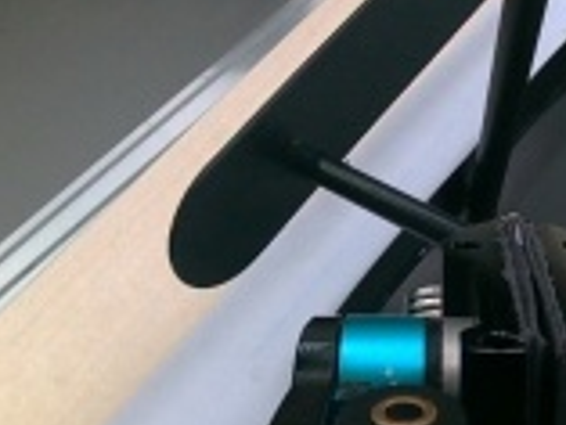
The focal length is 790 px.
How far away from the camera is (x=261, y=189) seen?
123 mm

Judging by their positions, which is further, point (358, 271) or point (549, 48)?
point (549, 48)

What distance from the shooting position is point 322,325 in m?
0.091

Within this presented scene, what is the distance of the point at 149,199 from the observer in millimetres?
366

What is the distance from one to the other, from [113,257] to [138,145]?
899 mm

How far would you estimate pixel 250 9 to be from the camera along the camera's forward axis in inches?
52.25

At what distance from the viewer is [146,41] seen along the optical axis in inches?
52.26

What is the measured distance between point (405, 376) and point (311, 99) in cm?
5.3

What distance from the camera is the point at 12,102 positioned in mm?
1312

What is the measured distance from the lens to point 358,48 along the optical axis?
0.126 m

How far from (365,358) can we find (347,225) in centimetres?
23.8

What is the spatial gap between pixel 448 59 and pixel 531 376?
0.296 m

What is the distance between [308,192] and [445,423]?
6.9 cm

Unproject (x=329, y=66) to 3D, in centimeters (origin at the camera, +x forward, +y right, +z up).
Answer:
(12.3, 0.8, 2.2)

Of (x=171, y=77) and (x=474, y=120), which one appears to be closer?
(x=474, y=120)

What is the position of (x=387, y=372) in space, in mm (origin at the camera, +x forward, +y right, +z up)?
(85, 12, -18)

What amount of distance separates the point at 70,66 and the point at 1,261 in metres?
0.336

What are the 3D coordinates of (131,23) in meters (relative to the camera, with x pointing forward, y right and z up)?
(1.349, -0.234, 0.303)

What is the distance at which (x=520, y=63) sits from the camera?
22.3 cm

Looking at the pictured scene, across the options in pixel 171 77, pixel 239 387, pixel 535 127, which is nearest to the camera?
pixel 239 387

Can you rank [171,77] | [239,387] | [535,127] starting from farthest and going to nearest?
[171,77] > [535,127] > [239,387]

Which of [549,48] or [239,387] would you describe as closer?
[239,387]

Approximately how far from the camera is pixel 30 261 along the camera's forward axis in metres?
1.169
